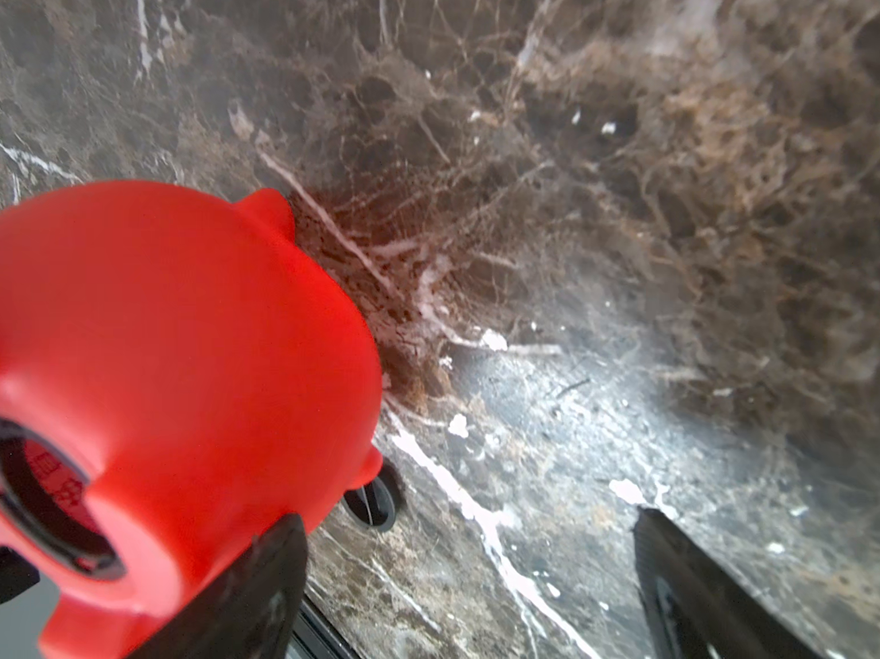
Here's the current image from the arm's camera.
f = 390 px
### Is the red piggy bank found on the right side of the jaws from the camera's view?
No.

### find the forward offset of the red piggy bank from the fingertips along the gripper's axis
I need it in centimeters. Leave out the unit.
0.8

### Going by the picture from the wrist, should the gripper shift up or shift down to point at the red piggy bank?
up

